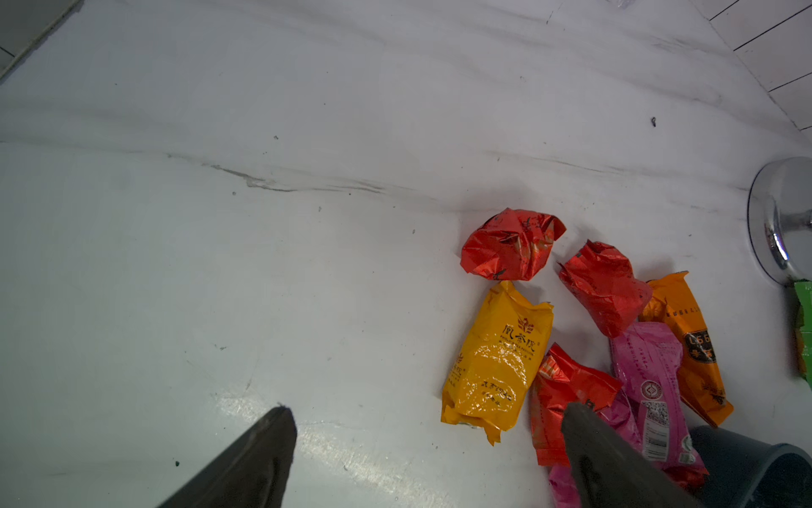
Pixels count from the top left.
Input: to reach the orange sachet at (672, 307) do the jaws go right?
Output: Yes.
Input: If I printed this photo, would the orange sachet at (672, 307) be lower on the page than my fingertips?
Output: No.
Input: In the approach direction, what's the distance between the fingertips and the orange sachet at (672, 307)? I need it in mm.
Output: About 153 millimetres along the axis.
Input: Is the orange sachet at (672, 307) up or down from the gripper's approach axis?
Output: For pointing at the orange sachet at (672, 307), the required vertical shift in the end effector's frame is down.
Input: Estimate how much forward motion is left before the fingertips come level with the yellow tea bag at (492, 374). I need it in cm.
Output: 8.7 centimetres in the pointing direction.
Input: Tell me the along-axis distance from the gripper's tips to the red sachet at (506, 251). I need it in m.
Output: The red sachet at (506, 251): 0.125 metres.
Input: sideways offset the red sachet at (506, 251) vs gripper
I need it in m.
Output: For the red sachet at (506, 251): 0.069 metres right.
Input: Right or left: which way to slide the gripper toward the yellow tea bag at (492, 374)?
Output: Easy: right.
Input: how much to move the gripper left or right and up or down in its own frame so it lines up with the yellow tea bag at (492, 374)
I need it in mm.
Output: Move the gripper 59 millimetres right and 82 millimetres down.
